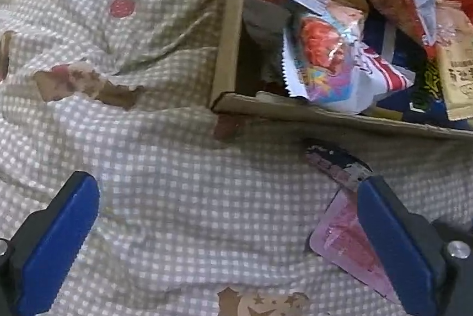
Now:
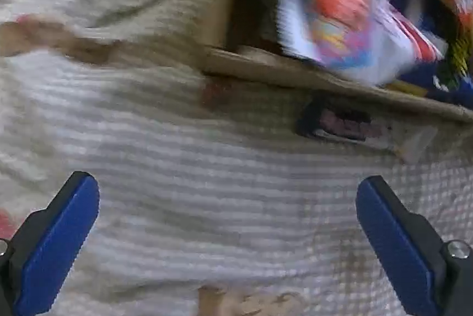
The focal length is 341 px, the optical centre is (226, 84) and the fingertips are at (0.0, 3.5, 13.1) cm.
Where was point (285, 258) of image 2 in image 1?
[291, 262]
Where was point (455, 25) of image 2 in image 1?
[423, 57]
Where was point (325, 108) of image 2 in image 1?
[318, 136]
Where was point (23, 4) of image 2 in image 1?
[54, 55]
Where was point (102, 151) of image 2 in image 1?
[133, 178]
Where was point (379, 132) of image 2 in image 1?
[364, 152]
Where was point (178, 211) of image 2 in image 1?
[200, 225]
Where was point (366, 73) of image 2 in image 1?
[348, 105]
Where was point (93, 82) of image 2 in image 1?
[122, 121]
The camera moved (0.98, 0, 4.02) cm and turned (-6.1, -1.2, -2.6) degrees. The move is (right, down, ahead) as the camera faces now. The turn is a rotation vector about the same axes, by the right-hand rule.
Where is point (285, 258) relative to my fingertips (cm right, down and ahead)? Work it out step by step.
In image 1: (291, 262)
Lens distortion: too large to triangulate
Depth ≈ 17.1 cm
Right of the camera ≈ 3.3 cm
Down from the camera ≈ 9.7 cm
Offset = (right, down, depth) - fingertips = (3.3, 9.7, 17.1) - (0.0, 3.5, 13.1) = (3.3, 6.2, 4.0) cm
Would the fingertips close on that exact spot? no
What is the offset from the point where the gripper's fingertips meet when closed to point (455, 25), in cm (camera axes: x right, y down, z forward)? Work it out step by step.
In image 1: (423, 57)
Lens distortion: too large to triangulate
Depth ≈ 18.7 cm
Right of the camera ≈ 15.3 cm
Down from the camera ≈ -3.9 cm
Offset = (right, down, depth) - fingertips = (15.3, -3.9, 18.7) - (0.0, 3.5, 13.1) = (15.3, -7.4, 5.6) cm
Would the fingertips close on that exact spot? no
